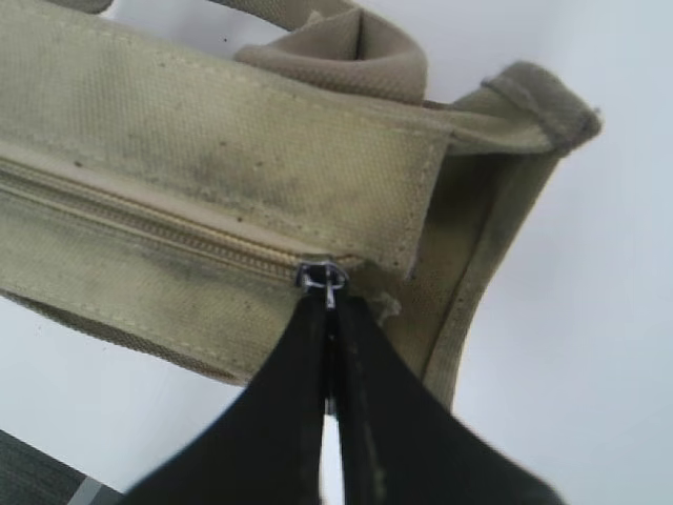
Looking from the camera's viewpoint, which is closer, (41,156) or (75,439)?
(41,156)

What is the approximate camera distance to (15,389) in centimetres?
35.7

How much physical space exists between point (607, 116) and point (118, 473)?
0.374 m

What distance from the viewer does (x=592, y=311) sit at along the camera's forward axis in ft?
0.948

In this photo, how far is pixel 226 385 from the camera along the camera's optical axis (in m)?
0.328

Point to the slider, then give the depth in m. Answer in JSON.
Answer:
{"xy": [321, 276], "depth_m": 0.118}

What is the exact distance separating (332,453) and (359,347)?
0.254 m

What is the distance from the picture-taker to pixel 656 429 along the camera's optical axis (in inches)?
11.34

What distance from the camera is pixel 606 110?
11.00 inches

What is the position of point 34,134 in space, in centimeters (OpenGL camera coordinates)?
(-7.6, 2.5, -13.0)

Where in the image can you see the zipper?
(159, 237)

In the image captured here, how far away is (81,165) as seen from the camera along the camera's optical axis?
12.9cm

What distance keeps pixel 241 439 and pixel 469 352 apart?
25.3cm

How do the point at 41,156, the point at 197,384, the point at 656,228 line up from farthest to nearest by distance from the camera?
1. the point at 197,384
2. the point at 656,228
3. the point at 41,156

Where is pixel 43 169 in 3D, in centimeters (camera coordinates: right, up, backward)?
(-7.4, 1.6, -13.0)

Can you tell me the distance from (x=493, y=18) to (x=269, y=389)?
0.266 meters

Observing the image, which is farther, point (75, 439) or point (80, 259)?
point (75, 439)

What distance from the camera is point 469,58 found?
28.8 centimetres

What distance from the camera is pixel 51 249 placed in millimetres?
138
